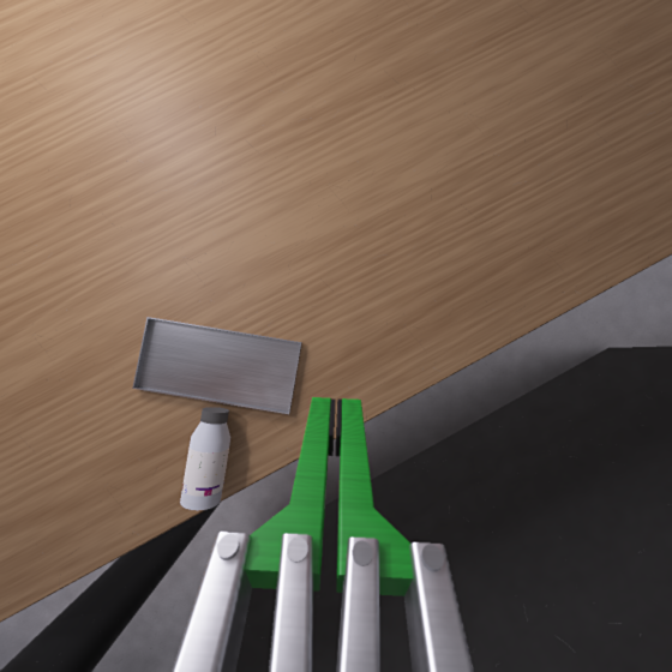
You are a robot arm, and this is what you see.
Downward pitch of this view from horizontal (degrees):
86
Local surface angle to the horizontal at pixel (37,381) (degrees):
0
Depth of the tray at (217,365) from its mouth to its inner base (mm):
9
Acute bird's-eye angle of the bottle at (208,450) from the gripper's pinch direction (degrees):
85
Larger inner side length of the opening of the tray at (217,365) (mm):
193
